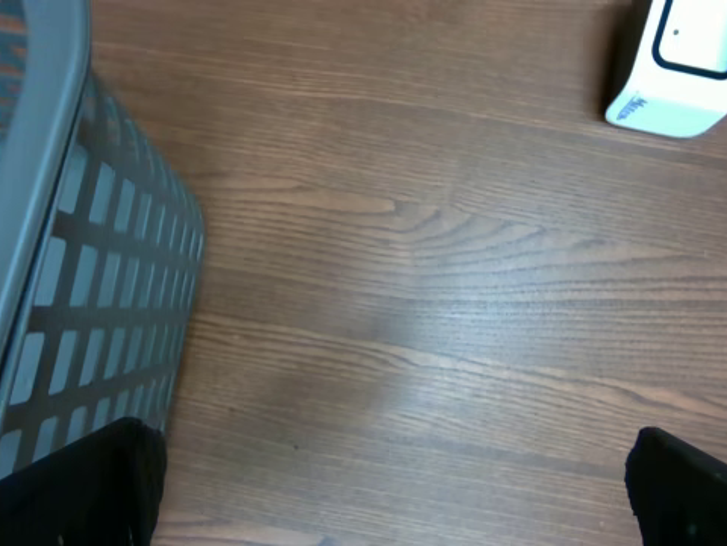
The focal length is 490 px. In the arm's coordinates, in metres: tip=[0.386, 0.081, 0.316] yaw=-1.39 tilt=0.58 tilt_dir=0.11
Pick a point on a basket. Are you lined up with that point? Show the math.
Basket: pixel (12, 258)
Going straight down, the gripper lands at: (372, 360)
Gap right in the picture: about -0.101 m
Gap up in the picture: about 0.041 m
Picture right, in the arm's axes = (cos(yaw), sin(yaw)) = (cos(-1.39), sin(-1.39)) = (0.180, -0.984)
Picture up, in the arm's axes = (-sin(yaw), cos(yaw)) = (0.984, 0.180)
Move = gap right * picture right + gap up * picture up = -0.101 * (0.180, -0.984) + 0.041 * (0.984, 0.180) = (0.022, 0.107) m
Target = tip + move = (0.386, 0.081) + (0.022, 0.107) = (0.408, 0.188) m
Distance to move = sqrt(0.022^2 + 0.107^2) = 0.109 m
Lined up (within 0.02 m)? 0.109 >= 0.02, so no
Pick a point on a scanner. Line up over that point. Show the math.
Scanner: pixel (691, 61)
Going straight down, the gripper lands at: (372, 360)
Gap right in the picture: about 0.244 m
Gap up in the picture: about 0.233 m
Picture right, in the arm's axes = (cos(yaw), sin(yaw)) = (cos(-1.39), sin(-1.39)) = (0.180, -0.984)
Picture up, in the arm's axes = (-sin(yaw), cos(yaw)) = (0.984, 0.180)
Move = gap right * picture right + gap up * picture up = 0.244 * (0.180, -0.984) + 0.233 * (0.984, 0.180) = (0.273, -0.198) m
Target = tip + move = (0.386, 0.081) + (0.273, -0.198) = (0.659, -0.117) m
Distance to move = sqrt(0.273^2 + (-0.198)^2) = 0.337 m
Lined up before moving (within 0.02 m)? 0.337 >= 0.02, so no
